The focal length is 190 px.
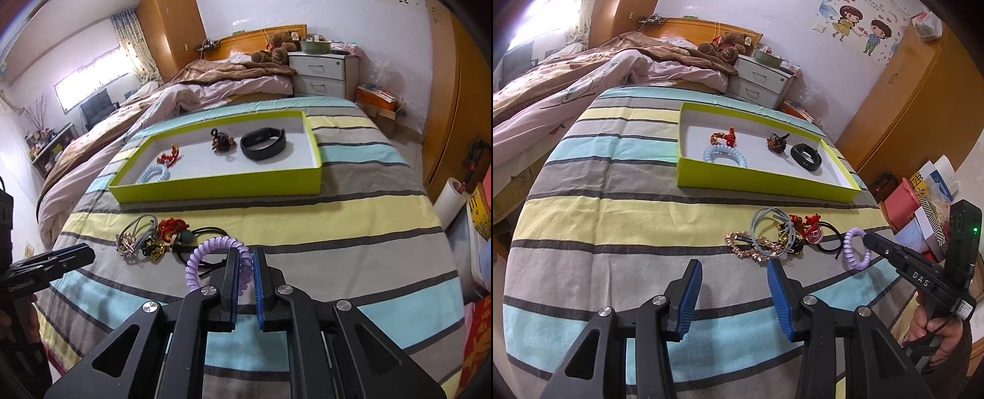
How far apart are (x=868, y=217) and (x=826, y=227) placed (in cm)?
14.7

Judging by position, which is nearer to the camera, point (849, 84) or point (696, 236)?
point (696, 236)

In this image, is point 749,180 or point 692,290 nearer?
point 692,290

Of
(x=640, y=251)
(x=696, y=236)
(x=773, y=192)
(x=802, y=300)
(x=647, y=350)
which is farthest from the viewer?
(x=773, y=192)

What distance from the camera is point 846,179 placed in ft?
0.970

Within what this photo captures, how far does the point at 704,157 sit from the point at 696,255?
0.113 m

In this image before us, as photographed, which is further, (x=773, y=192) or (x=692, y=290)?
(x=773, y=192)

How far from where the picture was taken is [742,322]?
0.384ft

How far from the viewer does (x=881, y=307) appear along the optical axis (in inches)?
6.49

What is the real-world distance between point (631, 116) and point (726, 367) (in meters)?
0.326

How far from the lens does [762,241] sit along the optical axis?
16.9cm

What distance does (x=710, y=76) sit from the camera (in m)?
0.947

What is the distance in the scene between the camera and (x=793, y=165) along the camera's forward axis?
28.8 cm

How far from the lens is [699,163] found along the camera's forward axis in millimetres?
164

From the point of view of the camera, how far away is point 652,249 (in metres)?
0.130

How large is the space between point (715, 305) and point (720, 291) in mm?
11

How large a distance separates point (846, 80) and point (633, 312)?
1878 millimetres

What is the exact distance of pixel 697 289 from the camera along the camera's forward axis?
0.100 m

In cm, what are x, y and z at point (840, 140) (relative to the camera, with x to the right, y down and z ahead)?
(90.5, -54.1, 146.6)

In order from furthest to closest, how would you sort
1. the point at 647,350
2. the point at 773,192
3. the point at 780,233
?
the point at 773,192 → the point at 780,233 → the point at 647,350

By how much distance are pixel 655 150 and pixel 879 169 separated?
3.612 ft

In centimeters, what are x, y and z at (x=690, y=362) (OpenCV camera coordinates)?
(-3.1, 10.4, 8.4)

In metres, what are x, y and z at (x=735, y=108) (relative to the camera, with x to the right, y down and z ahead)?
(-0.007, -0.198, 0.377)
